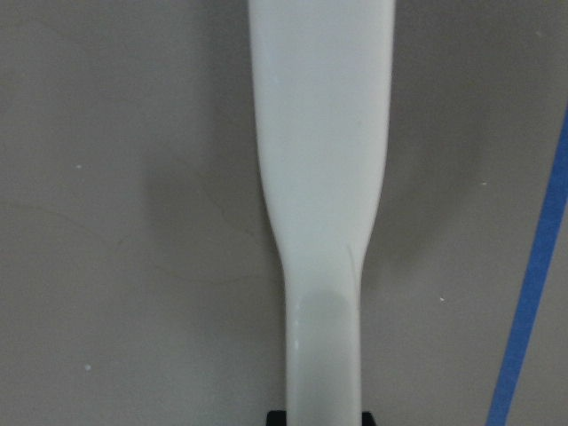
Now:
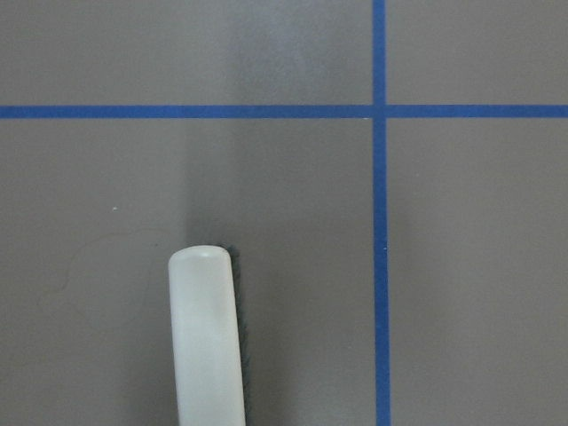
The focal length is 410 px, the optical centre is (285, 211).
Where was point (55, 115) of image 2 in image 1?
out of view
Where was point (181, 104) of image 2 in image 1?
out of view
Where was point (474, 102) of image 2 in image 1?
out of view
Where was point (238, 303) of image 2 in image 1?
out of view
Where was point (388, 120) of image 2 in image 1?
out of view
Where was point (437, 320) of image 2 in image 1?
out of view
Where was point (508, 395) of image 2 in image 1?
out of view
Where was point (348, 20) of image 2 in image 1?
out of view
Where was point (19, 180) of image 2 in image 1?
out of view
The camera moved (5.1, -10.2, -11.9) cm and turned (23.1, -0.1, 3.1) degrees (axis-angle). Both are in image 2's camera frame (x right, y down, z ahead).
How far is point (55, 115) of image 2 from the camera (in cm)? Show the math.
Same point in image 1: out of view, so can't triangulate
Estimated depth ≈ 31.1 cm
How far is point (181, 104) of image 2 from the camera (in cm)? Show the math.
Same point in image 1: out of view, so can't triangulate
Estimated depth ≈ 31.0 cm
